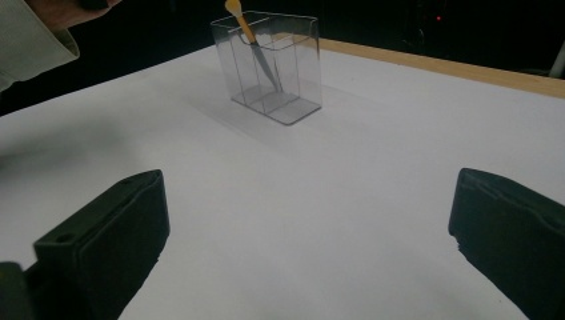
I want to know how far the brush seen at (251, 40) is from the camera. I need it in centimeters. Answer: 30.0 centimeters
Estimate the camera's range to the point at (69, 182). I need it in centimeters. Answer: 29.7 centimeters
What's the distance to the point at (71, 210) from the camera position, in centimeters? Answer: 26.2 centimeters
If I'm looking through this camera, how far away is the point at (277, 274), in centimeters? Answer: 18.7 centimeters
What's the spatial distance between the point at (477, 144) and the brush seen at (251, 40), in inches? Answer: 9.5 inches
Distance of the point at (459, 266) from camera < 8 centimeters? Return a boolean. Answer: false
